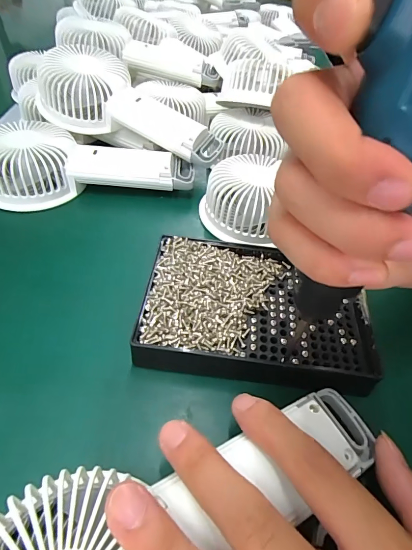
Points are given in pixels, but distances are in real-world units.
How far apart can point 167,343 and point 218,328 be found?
31 mm

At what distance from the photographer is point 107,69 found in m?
0.30

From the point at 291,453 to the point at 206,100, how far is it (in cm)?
35.4

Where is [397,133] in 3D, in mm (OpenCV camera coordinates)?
(54, -40, 96)

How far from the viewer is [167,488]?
141mm

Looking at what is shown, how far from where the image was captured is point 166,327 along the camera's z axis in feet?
0.65

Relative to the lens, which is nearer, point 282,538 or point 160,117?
point 282,538

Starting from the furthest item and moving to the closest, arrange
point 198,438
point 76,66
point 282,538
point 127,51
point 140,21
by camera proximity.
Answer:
1. point 140,21
2. point 127,51
3. point 76,66
4. point 198,438
5. point 282,538

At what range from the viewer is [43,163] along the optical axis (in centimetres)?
27.5

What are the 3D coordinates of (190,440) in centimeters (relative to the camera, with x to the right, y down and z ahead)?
(-0.6, 6.8, 14.5)

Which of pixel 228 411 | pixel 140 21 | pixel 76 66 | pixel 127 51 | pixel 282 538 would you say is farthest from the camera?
pixel 140 21

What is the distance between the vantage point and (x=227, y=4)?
57.3 cm

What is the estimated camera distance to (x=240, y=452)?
0.15 meters

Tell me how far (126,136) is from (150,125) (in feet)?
0.12

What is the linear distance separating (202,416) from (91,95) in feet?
0.91

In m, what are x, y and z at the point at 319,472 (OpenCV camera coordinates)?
(0.042, 0.072, 0.130)

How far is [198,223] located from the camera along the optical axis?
0.946 feet

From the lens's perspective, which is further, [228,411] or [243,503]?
[228,411]

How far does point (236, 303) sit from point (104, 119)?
0.21 m

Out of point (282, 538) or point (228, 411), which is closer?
point (282, 538)

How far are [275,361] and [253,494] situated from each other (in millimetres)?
79

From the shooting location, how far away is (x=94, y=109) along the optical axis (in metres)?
0.30

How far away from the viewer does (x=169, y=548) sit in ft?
0.36
